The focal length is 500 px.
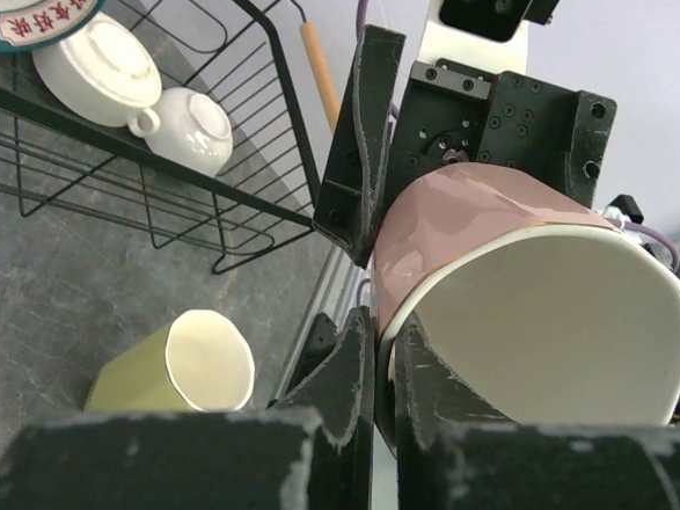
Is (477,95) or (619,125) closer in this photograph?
(477,95)

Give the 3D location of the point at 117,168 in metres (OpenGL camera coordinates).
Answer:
(-0.229, 0.090, -0.545)

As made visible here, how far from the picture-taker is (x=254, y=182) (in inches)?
29.44

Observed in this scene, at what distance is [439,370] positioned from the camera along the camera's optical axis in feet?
0.306

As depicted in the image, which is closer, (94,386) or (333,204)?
(333,204)

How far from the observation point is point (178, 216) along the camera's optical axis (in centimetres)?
58.6

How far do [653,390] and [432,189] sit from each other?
0.300 feet

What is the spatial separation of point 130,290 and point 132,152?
18.5cm

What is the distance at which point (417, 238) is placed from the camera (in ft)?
0.458

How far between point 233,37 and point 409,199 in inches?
23.93

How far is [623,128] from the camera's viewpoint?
0.700 metres

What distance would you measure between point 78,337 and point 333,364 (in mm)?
396

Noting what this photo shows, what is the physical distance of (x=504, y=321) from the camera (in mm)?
171

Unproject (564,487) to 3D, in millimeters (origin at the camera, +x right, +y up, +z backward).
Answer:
(14, -14, -29)

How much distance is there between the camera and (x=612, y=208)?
0.472 meters

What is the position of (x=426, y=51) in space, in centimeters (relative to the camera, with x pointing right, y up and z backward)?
(4.6, 10.8, -26.0)

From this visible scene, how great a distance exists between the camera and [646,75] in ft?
2.159

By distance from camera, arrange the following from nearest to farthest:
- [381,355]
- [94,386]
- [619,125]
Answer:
[381,355]
[94,386]
[619,125]

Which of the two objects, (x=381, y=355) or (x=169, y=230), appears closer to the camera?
(x=381, y=355)

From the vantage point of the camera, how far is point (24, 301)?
410mm

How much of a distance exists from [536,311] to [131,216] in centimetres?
46.6

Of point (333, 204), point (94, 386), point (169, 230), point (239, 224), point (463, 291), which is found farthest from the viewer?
point (239, 224)

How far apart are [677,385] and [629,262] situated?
1.48 inches
